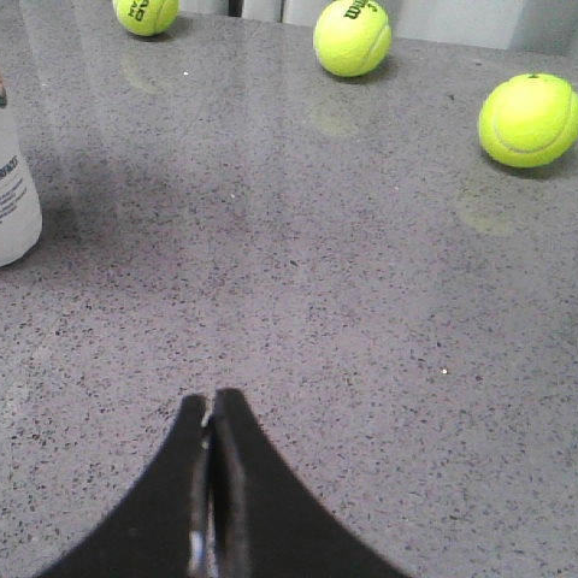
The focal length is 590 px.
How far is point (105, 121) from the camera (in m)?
0.50
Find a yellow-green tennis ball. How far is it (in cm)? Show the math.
Position in the image: (530, 121)
Opposite edges: (530, 74), (530, 166)
Size in the image = 166 − 74 = 92 px
Actual size ≈ 6.4 cm
Distance = focal length × actual size / size in the image = 590 × 6.4 / 92 = 41.0 cm
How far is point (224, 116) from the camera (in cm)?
50.8
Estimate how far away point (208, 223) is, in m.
0.41
